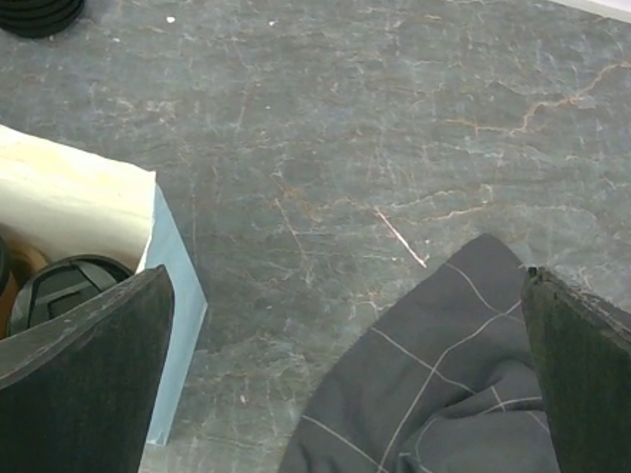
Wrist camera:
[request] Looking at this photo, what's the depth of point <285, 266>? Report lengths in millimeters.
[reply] ~529 millimeters
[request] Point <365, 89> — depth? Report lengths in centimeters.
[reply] ~59.3 centimeters
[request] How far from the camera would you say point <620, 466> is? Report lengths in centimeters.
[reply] ~9.6 centimeters
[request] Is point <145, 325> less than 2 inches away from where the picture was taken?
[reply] No
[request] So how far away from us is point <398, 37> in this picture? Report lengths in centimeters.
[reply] ~61.6 centimeters
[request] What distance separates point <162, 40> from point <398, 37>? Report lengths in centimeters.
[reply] ~23.2 centimeters
